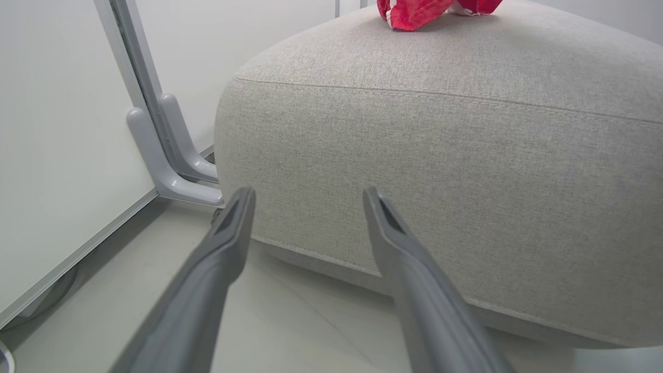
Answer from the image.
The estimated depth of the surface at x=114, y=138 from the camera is 17.9in.
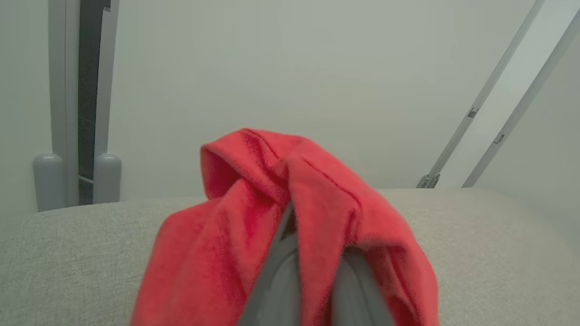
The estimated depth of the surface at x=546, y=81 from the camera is 28.7in.
